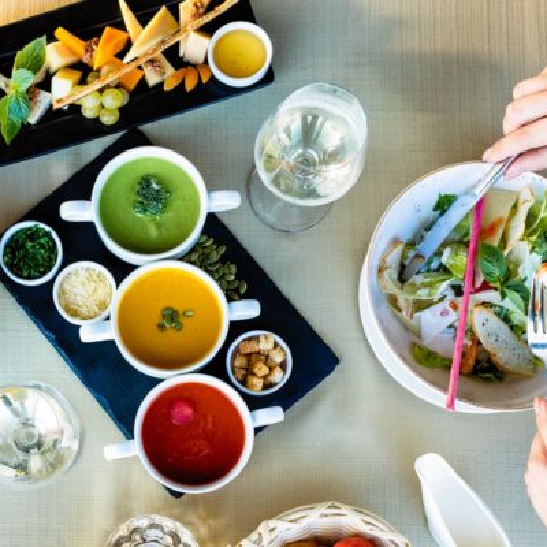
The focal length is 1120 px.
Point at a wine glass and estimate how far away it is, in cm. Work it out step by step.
Pixel: (307, 156)
Endpoints: (271, 227), (342, 88)
Apparent size = √((342 - 271)² + (227 - 88)²) = 156 px
Real size ≈ 14.0 cm
Depth = focal length × real size / apparent size = 1120 × 14.0 / 156 = 100.5 cm
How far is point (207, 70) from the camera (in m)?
1.054
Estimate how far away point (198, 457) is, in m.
0.996
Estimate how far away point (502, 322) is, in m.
0.987
